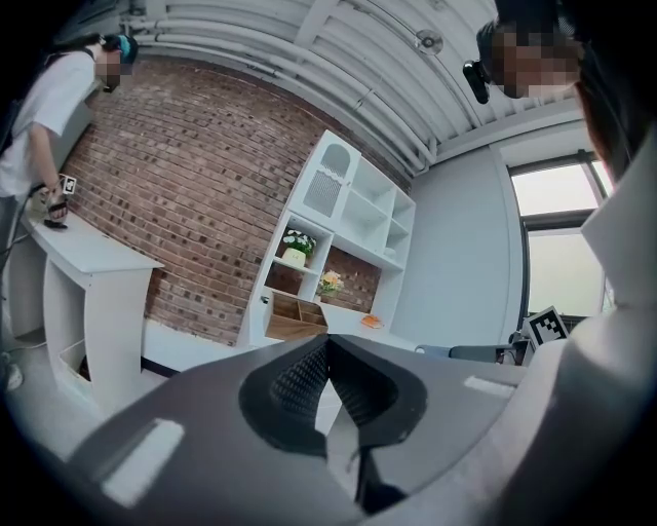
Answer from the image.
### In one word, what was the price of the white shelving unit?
Unknown

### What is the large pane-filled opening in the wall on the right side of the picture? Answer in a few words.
A window

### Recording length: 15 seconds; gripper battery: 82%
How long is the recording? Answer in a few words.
15 seconds

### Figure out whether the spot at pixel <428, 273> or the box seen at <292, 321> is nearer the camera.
box seen at <292, 321>

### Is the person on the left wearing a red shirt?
No, the person on the left is wearing a white shirt.

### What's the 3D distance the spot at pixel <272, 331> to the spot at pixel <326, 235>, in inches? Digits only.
24.5

